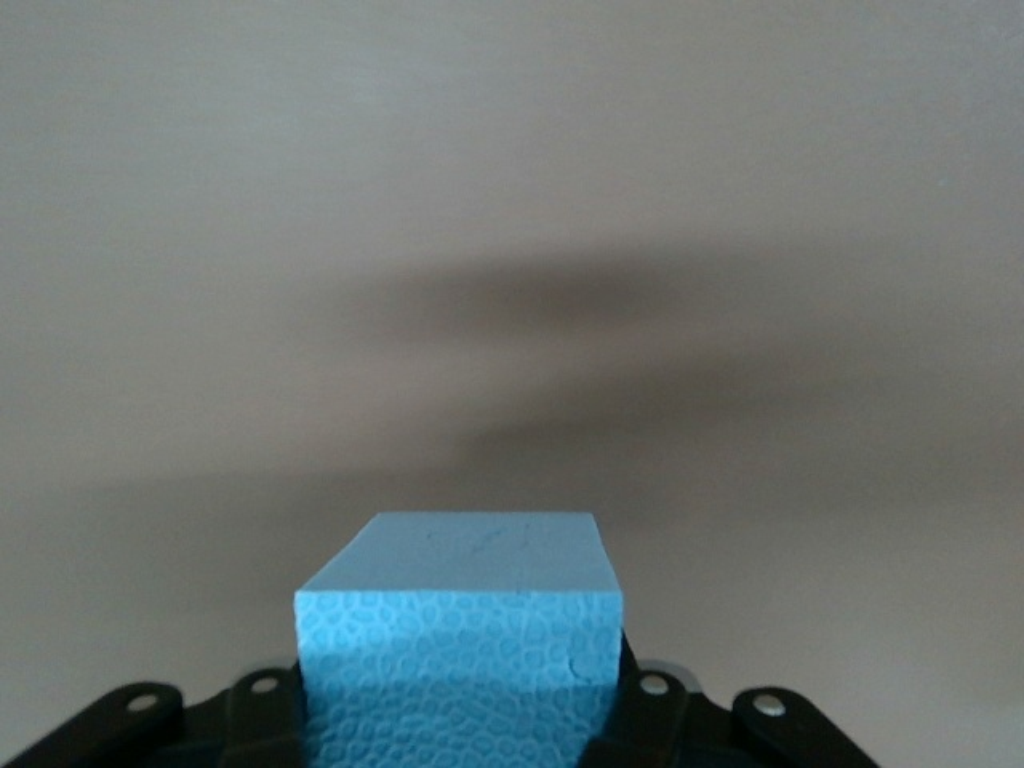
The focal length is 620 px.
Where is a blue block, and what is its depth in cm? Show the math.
Location: (460, 632)
Opposite edges: (298, 640), (620, 640)
Apparent size = 620 - 298 = 322 px
True size ≈ 5.8 cm
Distance = focal length · true size / apparent size = 620 · 5.8 / 322 = 11.2 cm
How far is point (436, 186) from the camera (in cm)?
22.8
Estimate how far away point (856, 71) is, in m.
0.22
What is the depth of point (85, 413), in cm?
24.7
